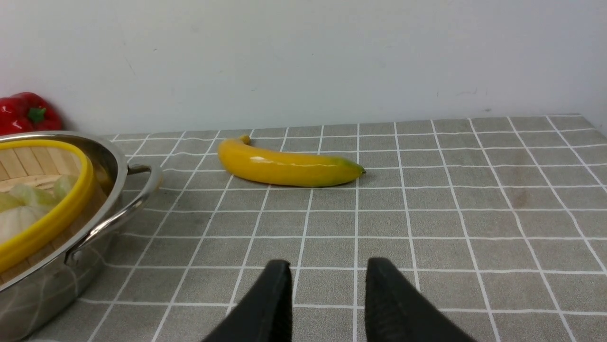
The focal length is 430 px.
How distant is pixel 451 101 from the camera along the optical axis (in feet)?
1.779

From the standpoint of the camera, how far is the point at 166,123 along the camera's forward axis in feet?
1.969

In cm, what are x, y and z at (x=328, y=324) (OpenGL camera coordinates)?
(1.1, -10.3, -30.6)

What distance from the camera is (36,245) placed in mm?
290

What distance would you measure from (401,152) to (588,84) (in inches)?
9.45

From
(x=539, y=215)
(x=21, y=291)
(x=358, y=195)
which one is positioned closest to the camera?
(x=21, y=291)

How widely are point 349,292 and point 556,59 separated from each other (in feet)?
1.243

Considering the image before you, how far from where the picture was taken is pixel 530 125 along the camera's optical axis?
0.514m

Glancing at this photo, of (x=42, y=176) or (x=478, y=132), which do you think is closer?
(x=42, y=176)

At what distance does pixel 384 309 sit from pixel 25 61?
63.5 cm

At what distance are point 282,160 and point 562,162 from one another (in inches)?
11.25

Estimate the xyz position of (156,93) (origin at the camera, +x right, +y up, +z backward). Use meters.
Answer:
(-0.207, 0.113, -0.572)

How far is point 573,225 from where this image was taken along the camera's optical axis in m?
0.362

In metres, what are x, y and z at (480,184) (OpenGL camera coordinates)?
(0.166, -0.006, -0.425)

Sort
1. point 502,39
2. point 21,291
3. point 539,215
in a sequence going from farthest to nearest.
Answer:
point 502,39
point 539,215
point 21,291

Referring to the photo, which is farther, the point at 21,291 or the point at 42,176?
the point at 42,176

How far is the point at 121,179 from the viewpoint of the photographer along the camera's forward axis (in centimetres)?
35.0

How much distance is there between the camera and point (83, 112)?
601 millimetres

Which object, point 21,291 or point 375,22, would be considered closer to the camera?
point 21,291

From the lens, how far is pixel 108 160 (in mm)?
388

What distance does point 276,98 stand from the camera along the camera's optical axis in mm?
560

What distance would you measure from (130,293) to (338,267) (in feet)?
0.561

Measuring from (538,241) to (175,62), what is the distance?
44.9cm
